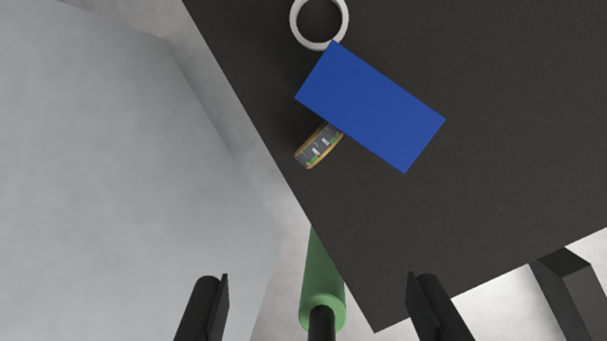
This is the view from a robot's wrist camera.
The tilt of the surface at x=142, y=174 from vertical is 0°.
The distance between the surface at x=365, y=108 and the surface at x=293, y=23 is 26.7 centimetres.
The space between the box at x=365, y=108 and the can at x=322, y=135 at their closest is 0.5 centimetres.
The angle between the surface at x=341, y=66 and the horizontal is 0°.
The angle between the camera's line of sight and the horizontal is 79°.
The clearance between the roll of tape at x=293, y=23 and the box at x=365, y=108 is 1.8 centimetres.
